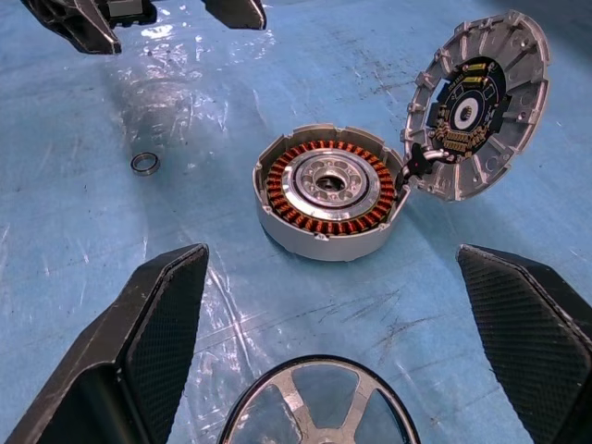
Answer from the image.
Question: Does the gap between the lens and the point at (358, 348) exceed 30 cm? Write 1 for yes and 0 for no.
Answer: 0

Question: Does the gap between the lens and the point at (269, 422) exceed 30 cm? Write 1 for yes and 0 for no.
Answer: 0

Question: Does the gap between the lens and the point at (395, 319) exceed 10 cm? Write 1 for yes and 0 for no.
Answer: 1

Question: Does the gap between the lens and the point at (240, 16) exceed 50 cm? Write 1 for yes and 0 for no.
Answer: 0

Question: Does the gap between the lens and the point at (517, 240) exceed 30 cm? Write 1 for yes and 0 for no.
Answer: 0

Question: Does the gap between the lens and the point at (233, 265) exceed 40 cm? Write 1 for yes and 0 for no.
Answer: 0

